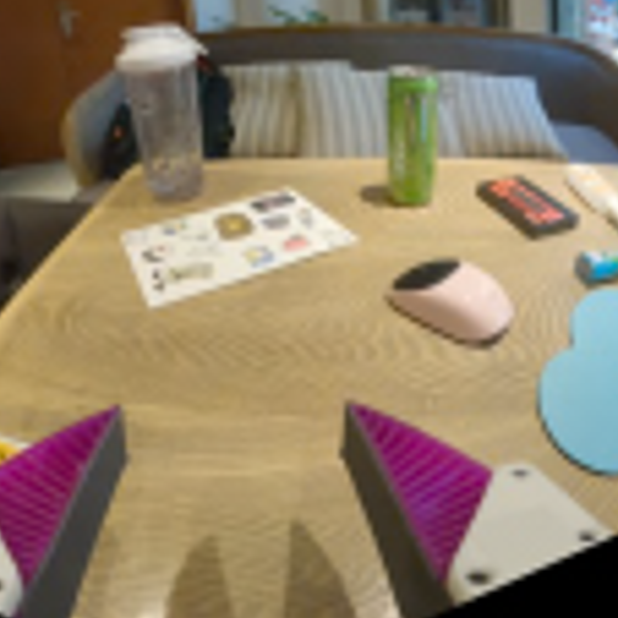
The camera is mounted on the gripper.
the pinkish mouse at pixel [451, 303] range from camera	14.1 in.
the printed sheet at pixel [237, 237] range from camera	19.3 in.
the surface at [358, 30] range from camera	53.4 in.
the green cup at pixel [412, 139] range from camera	19.2 in.
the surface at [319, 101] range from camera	48.5 in.
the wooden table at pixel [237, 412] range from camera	12.2 in.
